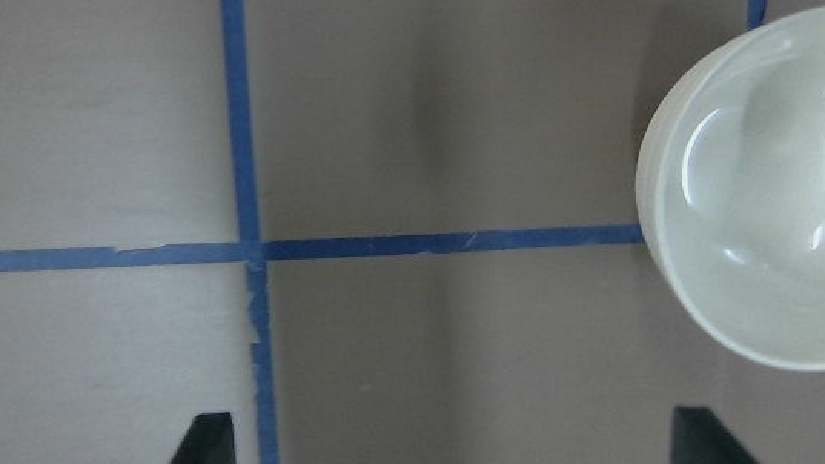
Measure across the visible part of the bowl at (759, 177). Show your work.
Real size ≈ 13.5 cm
Edge pixels: (758, 28), (758, 361)
Size in the image = 361 - 28 = 333 px
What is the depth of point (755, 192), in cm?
35.2
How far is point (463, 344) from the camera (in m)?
0.36
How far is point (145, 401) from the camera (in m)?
0.35
